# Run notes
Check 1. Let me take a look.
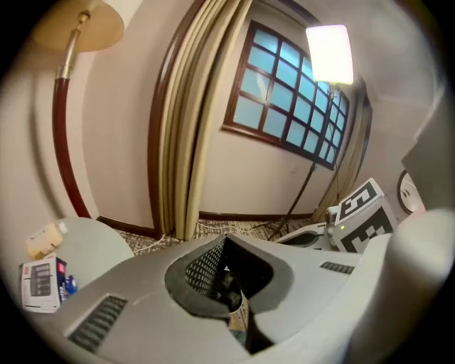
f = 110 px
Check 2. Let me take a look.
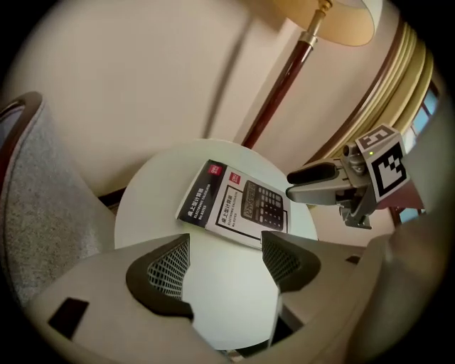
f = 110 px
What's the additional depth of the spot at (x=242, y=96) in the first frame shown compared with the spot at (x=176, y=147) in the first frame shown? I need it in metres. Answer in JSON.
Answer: {"answer_m": 0.138}
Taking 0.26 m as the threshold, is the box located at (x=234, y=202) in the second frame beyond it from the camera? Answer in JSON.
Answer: {"answer": false}
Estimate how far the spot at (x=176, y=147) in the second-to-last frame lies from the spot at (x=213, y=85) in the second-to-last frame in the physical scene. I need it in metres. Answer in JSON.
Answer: {"answer_m": 0.393}
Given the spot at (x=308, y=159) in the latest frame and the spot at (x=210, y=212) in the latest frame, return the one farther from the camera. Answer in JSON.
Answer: {"answer": "spot at (x=308, y=159) in the latest frame"}
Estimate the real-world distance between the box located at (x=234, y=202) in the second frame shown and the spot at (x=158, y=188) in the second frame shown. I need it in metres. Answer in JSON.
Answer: {"answer_m": 0.137}
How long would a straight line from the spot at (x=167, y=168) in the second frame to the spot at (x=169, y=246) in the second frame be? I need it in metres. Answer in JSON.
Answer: {"answer_m": 0.180}
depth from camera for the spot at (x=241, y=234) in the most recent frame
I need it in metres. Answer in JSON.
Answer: {"answer_m": 0.153}
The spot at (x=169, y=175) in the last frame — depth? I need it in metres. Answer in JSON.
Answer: {"answer_m": 0.197}
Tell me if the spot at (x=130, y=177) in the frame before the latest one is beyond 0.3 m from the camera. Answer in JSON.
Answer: {"answer": true}
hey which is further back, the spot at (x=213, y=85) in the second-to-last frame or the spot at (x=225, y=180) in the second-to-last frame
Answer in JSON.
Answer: {"answer": "spot at (x=225, y=180) in the second-to-last frame"}
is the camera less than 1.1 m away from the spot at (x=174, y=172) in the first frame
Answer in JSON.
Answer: {"answer": true}
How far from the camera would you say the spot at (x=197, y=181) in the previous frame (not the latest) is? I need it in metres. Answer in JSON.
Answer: {"answer_m": 0.636}
